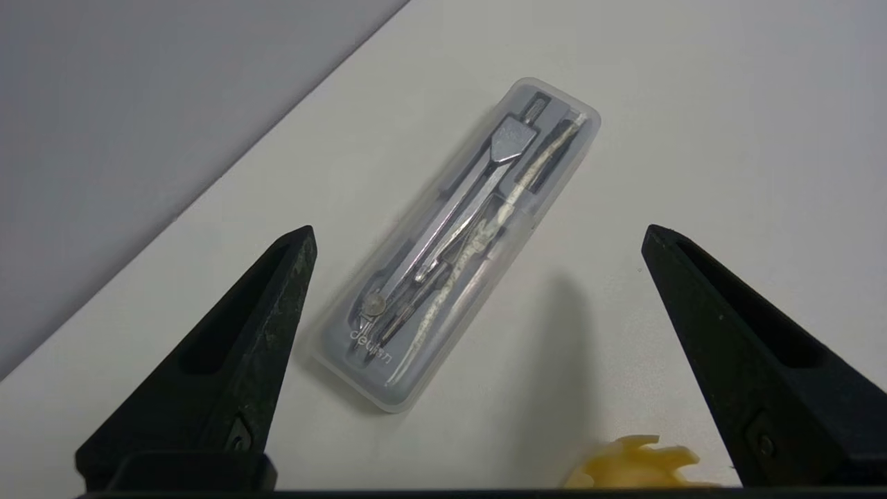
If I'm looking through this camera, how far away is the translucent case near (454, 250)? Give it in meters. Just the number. 0.160
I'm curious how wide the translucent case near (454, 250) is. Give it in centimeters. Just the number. 4.2
